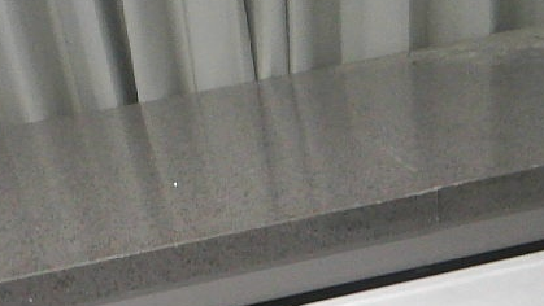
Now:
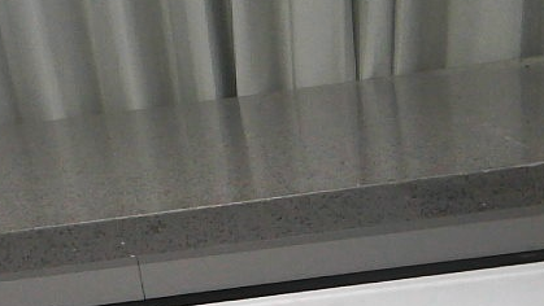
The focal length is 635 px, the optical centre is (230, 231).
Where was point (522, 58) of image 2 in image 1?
[410, 52]
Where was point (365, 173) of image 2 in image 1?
[268, 206]
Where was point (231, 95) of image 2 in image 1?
[132, 100]
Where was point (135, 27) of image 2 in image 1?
[25, 36]
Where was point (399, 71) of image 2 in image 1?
[296, 70]
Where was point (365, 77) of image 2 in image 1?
[264, 76]
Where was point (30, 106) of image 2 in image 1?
out of view
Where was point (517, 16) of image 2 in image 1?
[403, 9]
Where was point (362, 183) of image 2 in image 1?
[266, 221]
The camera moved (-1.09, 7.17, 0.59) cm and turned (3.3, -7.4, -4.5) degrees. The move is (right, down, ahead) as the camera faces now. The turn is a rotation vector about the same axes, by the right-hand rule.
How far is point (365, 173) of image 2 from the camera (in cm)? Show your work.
In image 1: (268, 206)
Lens distortion: small
With the camera's turn undone = (268, 206) rotated by (-3.3, 7.4, 4.5) degrees = (352, 249)
Disparity in y = 249 - 173 = 76 px
Pixels from centre = 249 - 231 = 18 px
Depth = (focal length * move down - pixels from centre * move ahead) / disparity = (635 * 7.17 - 18 * 0.59) / 76 = (4552.95 - 10.62) / 76 = 4542.33 / 76 = 59.8 cm
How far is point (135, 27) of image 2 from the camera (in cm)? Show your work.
In image 1: (25, 36)
Lens distortion: small
With the camera's turn undone = (25, 36) rotated by (-3.3, 7.4, 4.5) degrees = (128, 69)
Disparity in y = 69 - 27 = 42 px
Pixels from centre = 69 - 231 = -162 px
Depth = (focal length * move down - pixels from centre * move ahead) / disparity = (635 * 7.17 - (-162) * 0.59) / 42 = (4552.95 - (-95.58)) / 42 = 4648.53 / 42 = 110.7 cm
